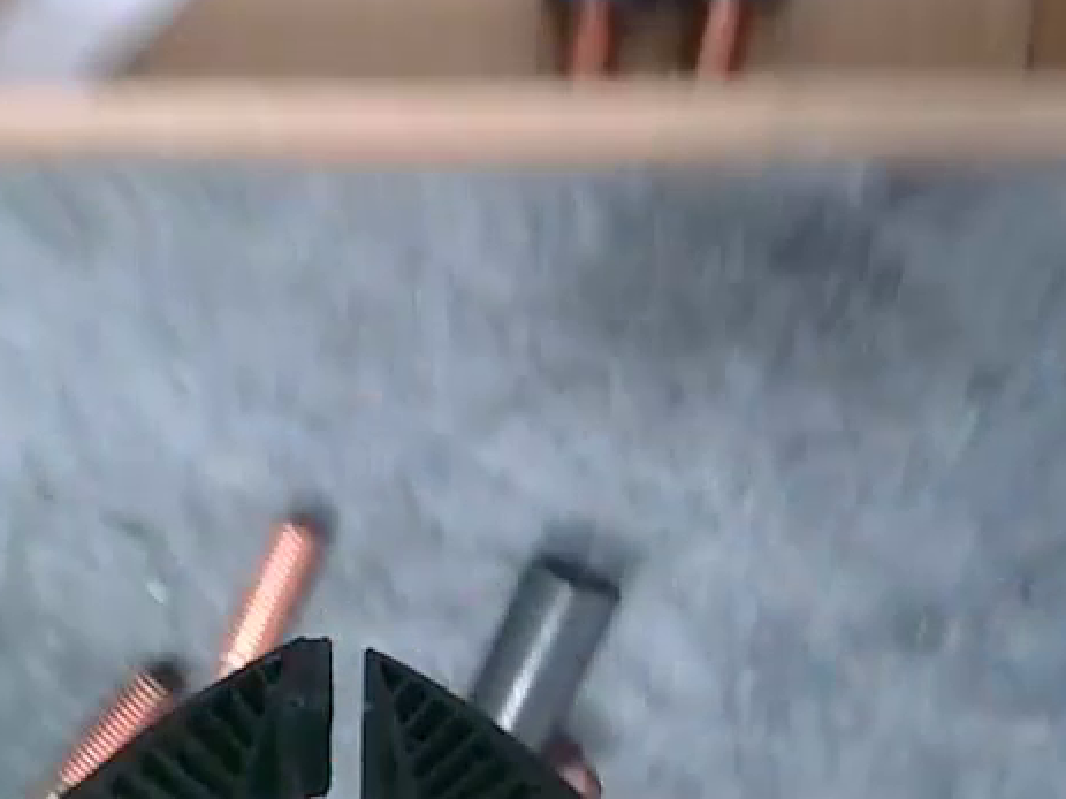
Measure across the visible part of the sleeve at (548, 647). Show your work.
Actual size ≈ 1.8 cm
Endpoints: (499, 626), (590, 666)
Apparent size = sqrt((590 - 499)^2 + (666 - 626)^2) = 99 px
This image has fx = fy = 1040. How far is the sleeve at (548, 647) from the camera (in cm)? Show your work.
Distance = focal length * actual size / apparent size = 1040 * 1.8 / 99 = 18.9 cm
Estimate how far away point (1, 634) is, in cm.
20.0
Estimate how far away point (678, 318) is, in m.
0.183
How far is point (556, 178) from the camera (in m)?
0.178
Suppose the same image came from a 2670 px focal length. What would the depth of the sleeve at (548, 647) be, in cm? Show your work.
Distance = focal length * actual size / apparent size = 2670 * 1.8 / 99 = 48.5 cm
